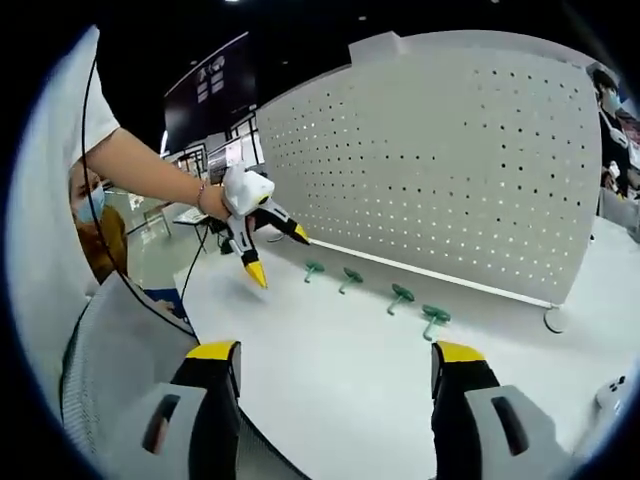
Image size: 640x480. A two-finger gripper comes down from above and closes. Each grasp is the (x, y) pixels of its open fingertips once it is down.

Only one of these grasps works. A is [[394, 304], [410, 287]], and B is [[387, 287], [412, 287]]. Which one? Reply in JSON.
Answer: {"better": "A", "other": "slips"}

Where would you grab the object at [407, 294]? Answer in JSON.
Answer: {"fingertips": [[396, 304], [407, 287]]}

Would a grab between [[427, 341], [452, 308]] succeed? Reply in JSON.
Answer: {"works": true}

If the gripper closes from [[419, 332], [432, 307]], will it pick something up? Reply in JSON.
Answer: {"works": true}

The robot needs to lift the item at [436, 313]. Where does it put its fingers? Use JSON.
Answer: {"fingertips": [[421, 339], [447, 307]]}

